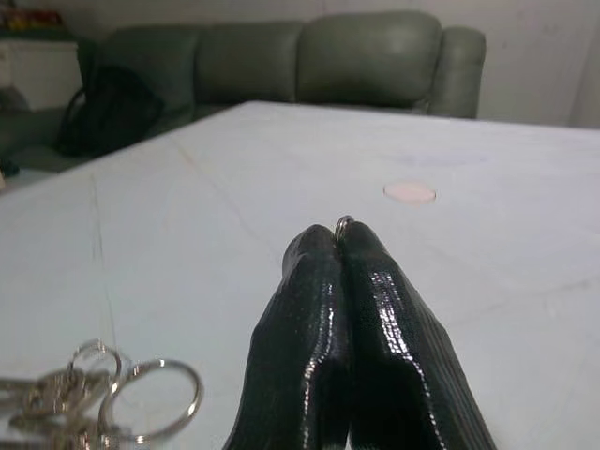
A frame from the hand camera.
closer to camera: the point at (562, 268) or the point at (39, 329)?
The point at (39, 329).
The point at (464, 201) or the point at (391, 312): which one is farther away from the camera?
The point at (464, 201).
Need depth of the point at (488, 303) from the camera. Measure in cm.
~21.6 centimeters.
